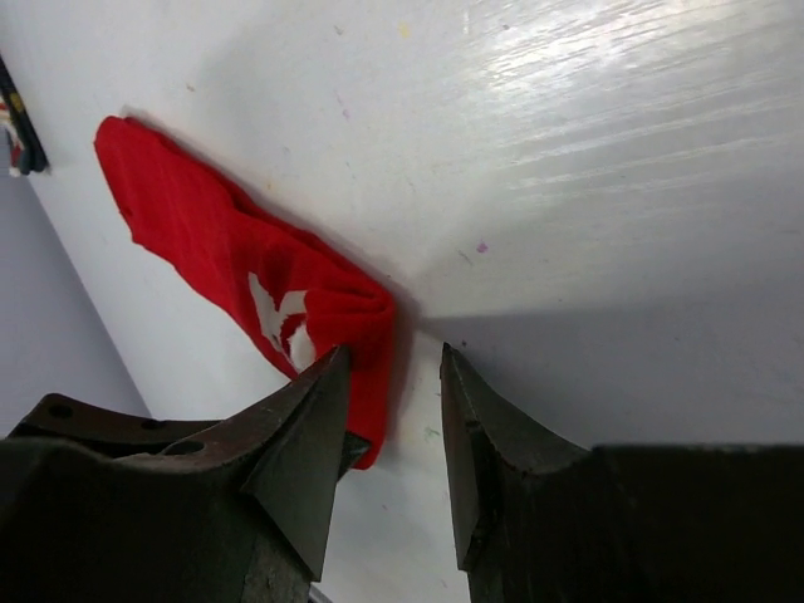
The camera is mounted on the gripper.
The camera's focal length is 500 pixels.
Input: so is the red fabric sock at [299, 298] left of the tool tip or what
Output: Yes
Input: In gripper-forward terms, how far away is the red fabric sock from the tips in inches? Round it. Leave out the unit.
Output: 1
